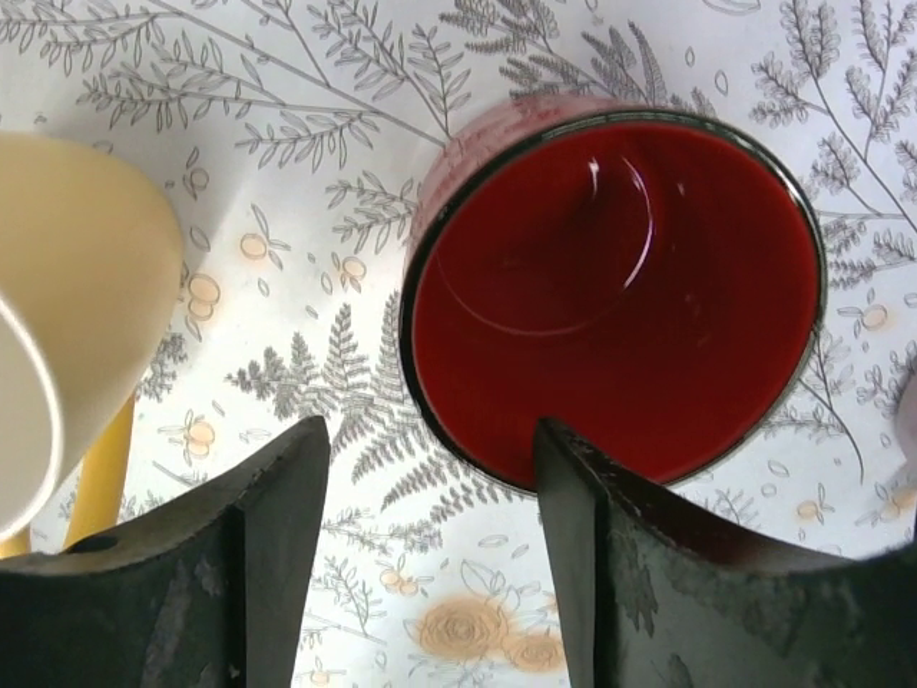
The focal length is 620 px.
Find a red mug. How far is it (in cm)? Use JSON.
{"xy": [615, 287], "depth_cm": 20.7}
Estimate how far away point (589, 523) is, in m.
0.097
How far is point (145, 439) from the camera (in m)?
0.239
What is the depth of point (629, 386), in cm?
17.7
